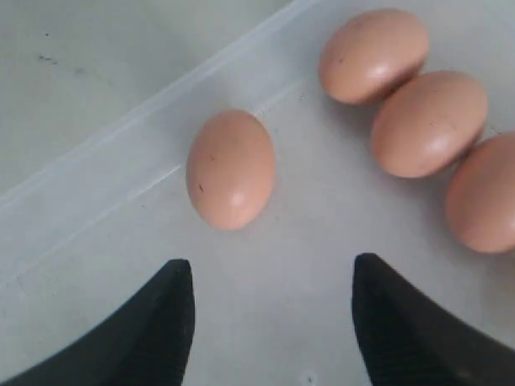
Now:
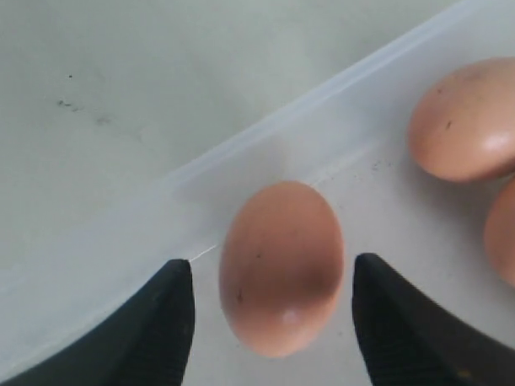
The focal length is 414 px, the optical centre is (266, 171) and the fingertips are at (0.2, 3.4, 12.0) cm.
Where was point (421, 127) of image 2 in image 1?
[325, 63]
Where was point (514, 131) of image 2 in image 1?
[387, 64]
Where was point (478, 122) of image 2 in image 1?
[363, 58]
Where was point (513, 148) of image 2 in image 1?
[387, 76]
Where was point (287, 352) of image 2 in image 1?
[237, 224]
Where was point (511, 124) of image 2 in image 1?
[385, 58]
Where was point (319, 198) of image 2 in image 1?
[257, 122]
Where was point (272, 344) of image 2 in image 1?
[226, 218]
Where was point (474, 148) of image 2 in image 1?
[361, 77]
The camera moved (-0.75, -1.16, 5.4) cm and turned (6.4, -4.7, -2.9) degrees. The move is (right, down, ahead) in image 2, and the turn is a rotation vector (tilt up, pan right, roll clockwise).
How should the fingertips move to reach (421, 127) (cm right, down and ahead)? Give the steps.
Match in image 1: (325, 63)
Lens distortion: small
Corrected for the turn = (325, 63) rotated by (-6.4, 4.7, 2.9) degrees = (363, 114)
Disparity in x = 363 − 421 = -58 px
Pixels from centre = 363 − 266 = 97 px
Depth = (focal length × move right − pixels from centre × move ahead) / disparity = (414 × (-0.75) − 97 × 5.4) / (-58) = (-310.5 − 523.8) / (-58) = -834.3 / (-58) = 14.4 cm
Right of the camera = (x − centre x) × depth / focal length = (421 − 266) × 14.4 / 414 = 5.4 cm
Down from the camera = (y − centre y) × depth / focal length = (127 − 171) × 14.4 / 414 = -1.5 cm
From the fingertips = (right, down, depth) − fingertips = (5.4, -1.5, 14.4) − (0.2, 3.4, 12.0) = (5.2, -4.9, 2.4) cm
Between the fingers? no
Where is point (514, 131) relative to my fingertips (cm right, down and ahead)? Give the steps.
Match in image 1: (387, 64)
Lens distortion: small
Corrected for the turn = (387, 64) rotated by (-6.4, 4.7, 2.9) degrees = (426, 117)
Disparity in x = 426 − 514 = -88 px
Pixels from centre = 426 − 266 = 160 px
Depth = (focal length × move right − pixels from centre × move ahead) / disparity = (414 × (-0.75) − 160 × 5.4) / (-88) = (-310.5 − 864) / (-88) = -1174.5 / (-88) = 13.3 cm
Right of the camera ≈ 7.8 cm
Down from the camera ≈ -1.3 cm
From the fingertips = (right, down, depth) − fingertips = (7.8, -1.3, 13.3) − (0.2, 3.4, 12.0) = (7.6, -4.7, 1.3) cm
Between the fingers? no
